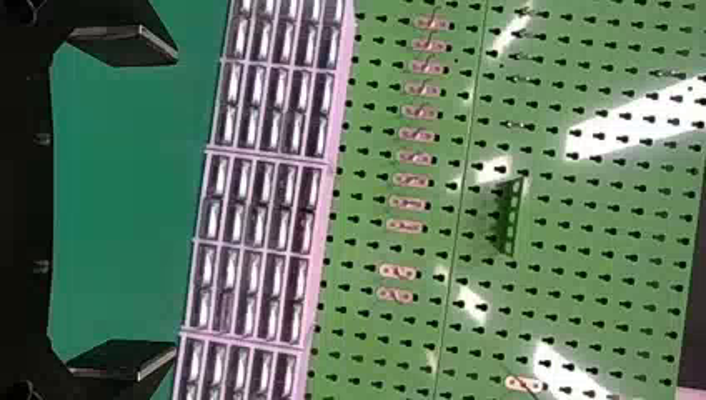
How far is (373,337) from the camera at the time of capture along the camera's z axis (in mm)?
771

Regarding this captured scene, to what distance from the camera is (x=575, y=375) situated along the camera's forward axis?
0.747 metres

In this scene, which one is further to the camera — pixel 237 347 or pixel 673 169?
pixel 673 169

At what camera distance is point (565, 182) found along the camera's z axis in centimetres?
76.0

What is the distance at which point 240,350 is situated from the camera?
0.630 m

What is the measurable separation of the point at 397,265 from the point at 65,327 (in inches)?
22.08

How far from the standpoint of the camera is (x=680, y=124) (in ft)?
2.469

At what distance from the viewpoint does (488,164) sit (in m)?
0.770

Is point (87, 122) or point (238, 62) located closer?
point (87, 122)

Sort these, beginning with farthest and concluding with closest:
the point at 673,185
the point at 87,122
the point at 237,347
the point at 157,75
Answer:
1. the point at 673,185
2. the point at 237,347
3. the point at 157,75
4. the point at 87,122

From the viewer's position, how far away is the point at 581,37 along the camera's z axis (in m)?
0.766

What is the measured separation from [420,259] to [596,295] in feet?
1.239

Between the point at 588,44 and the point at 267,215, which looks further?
the point at 588,44

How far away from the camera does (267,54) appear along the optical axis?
64.4 cm

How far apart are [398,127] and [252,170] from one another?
33.0 centimetres

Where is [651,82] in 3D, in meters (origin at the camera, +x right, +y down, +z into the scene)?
(0.632, -0.257, 0.756)

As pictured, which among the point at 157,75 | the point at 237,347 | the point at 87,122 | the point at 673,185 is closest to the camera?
the point at 87,122

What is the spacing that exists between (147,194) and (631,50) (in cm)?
97.0

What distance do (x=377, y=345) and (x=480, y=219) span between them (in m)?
0.350

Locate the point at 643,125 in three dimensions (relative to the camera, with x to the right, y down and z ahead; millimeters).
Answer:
(614, -165, 755)

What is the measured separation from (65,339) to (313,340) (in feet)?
1.560

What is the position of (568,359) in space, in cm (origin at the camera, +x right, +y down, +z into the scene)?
(45.0, 32.8, 74.9)

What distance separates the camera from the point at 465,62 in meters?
0.777
